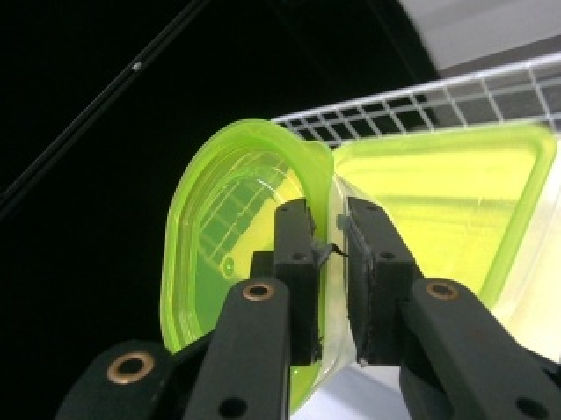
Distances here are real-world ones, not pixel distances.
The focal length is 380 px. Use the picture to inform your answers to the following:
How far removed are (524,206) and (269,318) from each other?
12.9 cm

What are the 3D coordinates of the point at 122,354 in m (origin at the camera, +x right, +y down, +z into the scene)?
(-0.025, 0.023, 0.062)

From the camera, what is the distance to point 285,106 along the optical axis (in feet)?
4.495

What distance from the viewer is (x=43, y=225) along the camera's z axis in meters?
1.027

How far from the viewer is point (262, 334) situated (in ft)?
0.210

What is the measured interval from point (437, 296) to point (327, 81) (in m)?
1.485

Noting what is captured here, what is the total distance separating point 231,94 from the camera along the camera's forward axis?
1.262 metres

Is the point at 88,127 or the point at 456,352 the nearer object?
the point at 456,352

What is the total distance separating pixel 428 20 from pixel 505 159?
69.45 inches

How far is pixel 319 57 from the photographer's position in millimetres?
1402

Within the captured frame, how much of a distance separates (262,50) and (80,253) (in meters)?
0.859

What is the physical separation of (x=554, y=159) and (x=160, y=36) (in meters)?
1.187

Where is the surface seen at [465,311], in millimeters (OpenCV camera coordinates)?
(33, 18, 66)

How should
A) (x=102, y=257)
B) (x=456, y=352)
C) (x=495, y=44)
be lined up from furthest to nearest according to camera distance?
(x=495, y=44)
(x=102, y=257)
(x=456, y=352)

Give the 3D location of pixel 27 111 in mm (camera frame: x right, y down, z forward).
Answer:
(-650, -253, 997)

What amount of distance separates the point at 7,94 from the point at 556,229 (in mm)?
1176

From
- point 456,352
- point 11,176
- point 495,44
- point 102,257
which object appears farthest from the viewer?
point 495,44

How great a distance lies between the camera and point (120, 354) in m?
0.062

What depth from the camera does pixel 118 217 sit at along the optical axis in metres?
1.125

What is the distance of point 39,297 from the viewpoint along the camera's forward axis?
1.038 meters

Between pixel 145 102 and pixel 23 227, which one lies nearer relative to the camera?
pixel 23 227

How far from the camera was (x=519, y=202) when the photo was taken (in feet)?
0.497

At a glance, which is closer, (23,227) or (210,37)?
(23,227)
